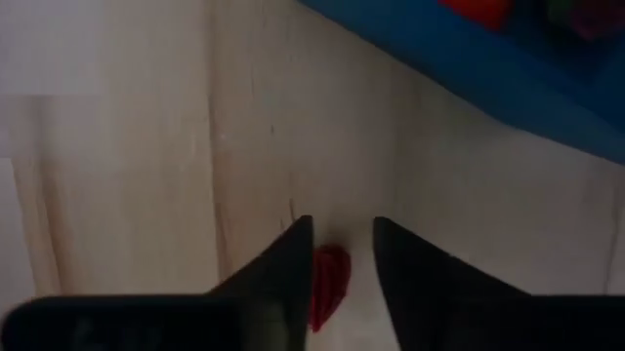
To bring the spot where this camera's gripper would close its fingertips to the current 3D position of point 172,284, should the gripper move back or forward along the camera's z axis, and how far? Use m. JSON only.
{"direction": "forward", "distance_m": 0.024}

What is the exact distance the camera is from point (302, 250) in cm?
7.9

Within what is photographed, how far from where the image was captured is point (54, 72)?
0.123m

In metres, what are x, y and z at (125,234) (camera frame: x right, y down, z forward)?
(-0.080, 0.023, 0.132)

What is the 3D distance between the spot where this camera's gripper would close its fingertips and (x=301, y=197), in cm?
2.1

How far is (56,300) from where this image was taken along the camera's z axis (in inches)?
1.37

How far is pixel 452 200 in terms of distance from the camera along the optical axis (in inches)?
4.28

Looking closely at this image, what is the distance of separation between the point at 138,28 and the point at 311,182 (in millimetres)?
85

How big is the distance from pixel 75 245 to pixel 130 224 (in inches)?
1.19

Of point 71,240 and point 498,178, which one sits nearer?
point 498,178

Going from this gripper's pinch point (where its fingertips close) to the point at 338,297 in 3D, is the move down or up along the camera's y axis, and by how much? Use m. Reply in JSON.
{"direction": "down", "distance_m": 0.024}

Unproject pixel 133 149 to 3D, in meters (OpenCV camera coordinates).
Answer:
(-0.072, -0.012, 0.124)

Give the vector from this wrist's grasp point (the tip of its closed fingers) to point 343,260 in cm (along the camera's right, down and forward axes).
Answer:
(0.0, 1.1, 0.6)

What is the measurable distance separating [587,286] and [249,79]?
137mm

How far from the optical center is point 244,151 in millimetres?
117

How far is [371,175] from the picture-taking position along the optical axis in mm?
111

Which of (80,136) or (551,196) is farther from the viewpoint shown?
(80,136)

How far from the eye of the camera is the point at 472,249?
11.1 cm

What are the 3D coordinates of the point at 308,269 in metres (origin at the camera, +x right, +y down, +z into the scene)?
(-0.002, 0.024, 0.085)

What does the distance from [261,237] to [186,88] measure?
63 mm

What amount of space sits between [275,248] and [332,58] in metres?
0.066

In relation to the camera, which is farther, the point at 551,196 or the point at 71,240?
the point at 71,240

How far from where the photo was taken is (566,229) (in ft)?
0.344

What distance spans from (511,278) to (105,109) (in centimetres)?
16.4

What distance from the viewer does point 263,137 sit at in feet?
0.377
